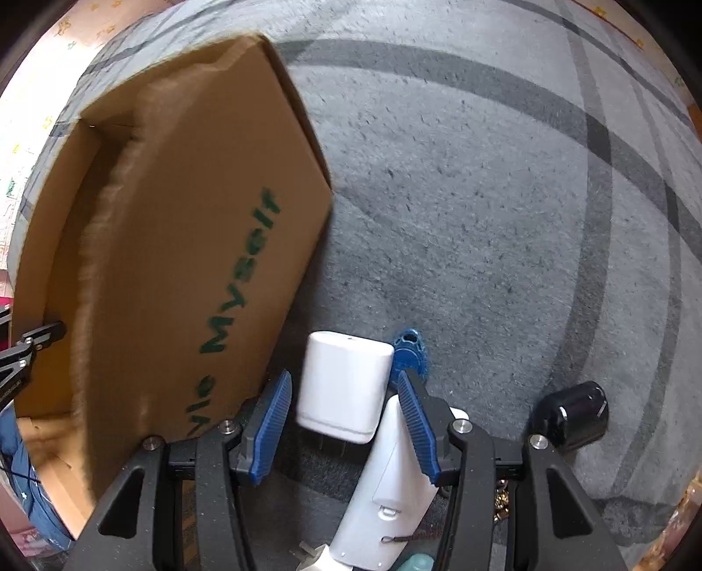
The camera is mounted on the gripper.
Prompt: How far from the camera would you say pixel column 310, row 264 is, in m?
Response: 0.153

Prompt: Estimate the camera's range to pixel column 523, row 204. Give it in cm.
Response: 13.0

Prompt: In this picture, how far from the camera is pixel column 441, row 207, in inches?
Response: 5.5

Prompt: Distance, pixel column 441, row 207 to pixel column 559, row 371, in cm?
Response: 11.9

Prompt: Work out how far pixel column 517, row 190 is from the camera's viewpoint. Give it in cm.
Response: 13.1

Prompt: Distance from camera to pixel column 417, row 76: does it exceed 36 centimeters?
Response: no

